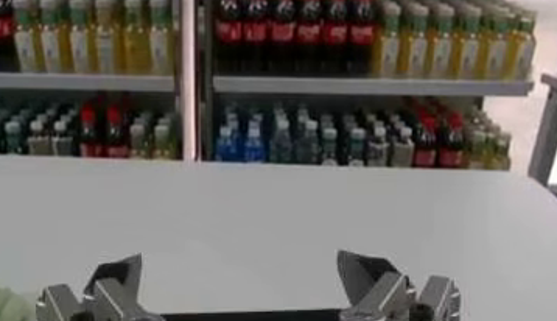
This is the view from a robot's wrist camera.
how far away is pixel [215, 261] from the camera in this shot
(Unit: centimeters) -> Approximately 42.4 centimeters.
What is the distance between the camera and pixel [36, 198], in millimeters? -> It's about 511 millimeters away.
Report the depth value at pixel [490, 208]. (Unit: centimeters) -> 54.2 centimeters or so.
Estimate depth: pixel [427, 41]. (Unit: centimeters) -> About 139.3 centimeters.
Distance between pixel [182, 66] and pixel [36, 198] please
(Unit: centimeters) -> Around 82.6 centimeters.
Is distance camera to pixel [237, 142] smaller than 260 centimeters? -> Yes.
